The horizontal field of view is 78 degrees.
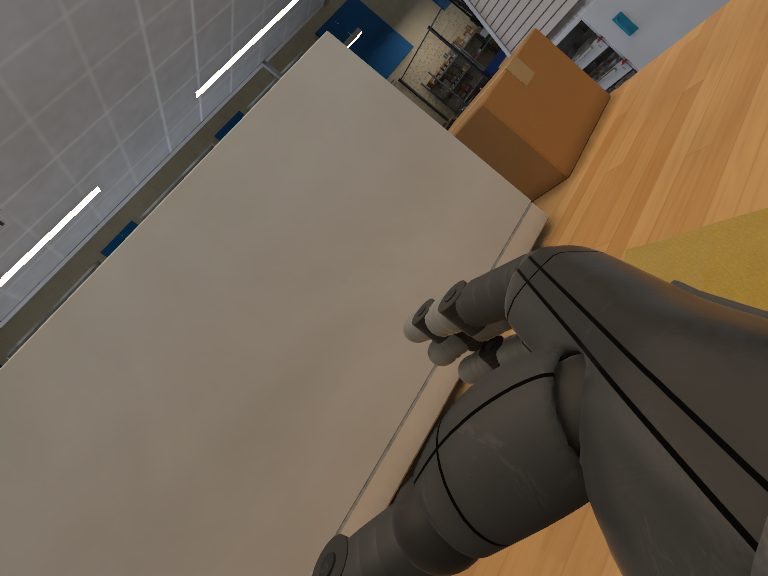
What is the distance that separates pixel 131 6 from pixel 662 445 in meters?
4.773

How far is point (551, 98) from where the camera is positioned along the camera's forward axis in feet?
3.491

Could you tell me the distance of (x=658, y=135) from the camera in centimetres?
78.2

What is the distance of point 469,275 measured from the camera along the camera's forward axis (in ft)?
2.775

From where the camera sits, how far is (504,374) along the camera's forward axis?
0.080 m

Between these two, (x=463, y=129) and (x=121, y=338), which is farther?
(x=463, y=129)

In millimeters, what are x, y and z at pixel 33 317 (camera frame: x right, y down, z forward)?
(-5658, 476, 7606)

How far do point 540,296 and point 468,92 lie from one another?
11.731 metres

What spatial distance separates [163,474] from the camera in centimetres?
63.4

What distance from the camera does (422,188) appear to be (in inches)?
33.52

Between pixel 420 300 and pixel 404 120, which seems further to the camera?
pixel 404 120

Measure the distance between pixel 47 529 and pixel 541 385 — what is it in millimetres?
731

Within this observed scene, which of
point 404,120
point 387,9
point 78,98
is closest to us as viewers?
point 404,120

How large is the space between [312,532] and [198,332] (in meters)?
0.332

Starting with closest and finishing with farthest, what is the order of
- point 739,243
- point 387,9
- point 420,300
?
point 739,243 → point 420,300 → point 387,9

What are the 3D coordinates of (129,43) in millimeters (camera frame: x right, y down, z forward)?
(-2166, -2081, 4010)

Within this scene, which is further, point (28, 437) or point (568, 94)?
point (568, 94)

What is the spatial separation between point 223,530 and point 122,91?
15.863ft

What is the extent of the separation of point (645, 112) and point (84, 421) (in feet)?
3.482

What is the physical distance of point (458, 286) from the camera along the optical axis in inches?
5.99

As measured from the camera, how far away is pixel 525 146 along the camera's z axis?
3.335ft

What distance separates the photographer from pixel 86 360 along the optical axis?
0.633 m

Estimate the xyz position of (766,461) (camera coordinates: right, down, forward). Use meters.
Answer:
(0.038, 0.017, 0.046)
